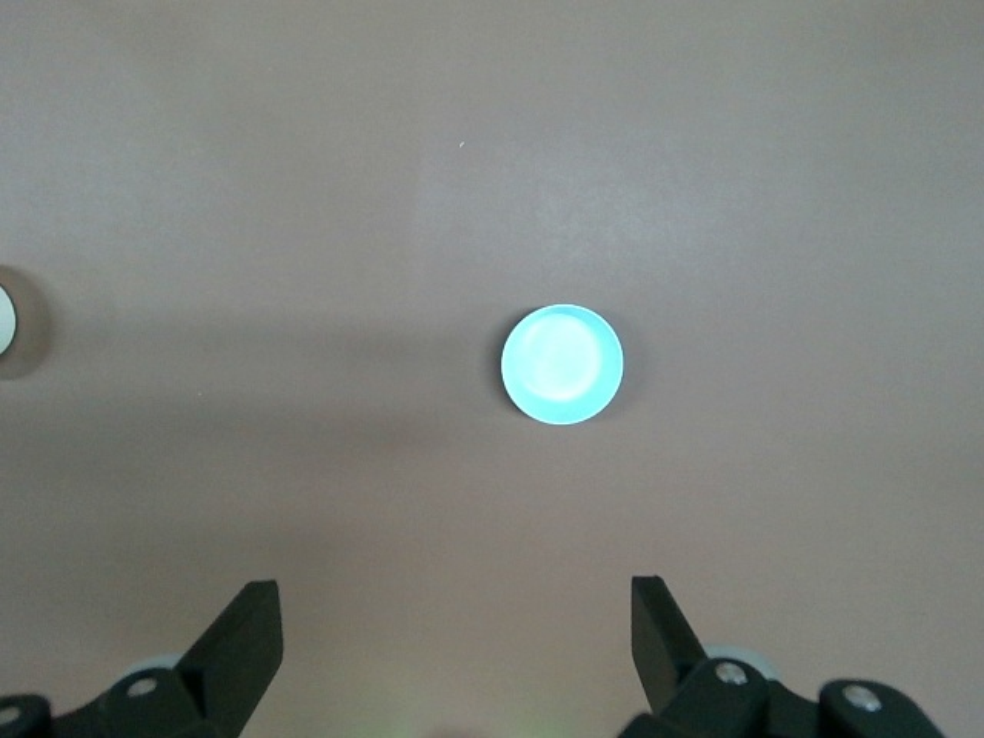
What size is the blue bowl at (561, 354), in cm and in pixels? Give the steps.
Actual span ≈ 12.3 cm
Edge pixels: (501, 364), (623, 364)
Span in pixels = 623 - 501 = 122 px
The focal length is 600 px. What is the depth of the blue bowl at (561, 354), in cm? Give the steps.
Depth = focal length * actual span / span in pixels = 600 * 12.3 / 122 = 60.5 cm
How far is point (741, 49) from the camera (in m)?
0.573
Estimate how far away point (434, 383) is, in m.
0.630
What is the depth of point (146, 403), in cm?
63.4
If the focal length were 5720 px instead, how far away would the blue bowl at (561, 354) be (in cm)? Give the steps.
Depth = focal length * actual span / span in pixels = 5720 * 12.3 / 122 = 576.7 cm
